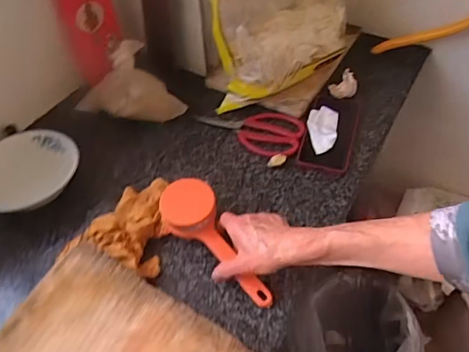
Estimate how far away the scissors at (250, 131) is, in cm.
75.4
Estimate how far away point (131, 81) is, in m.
0.73
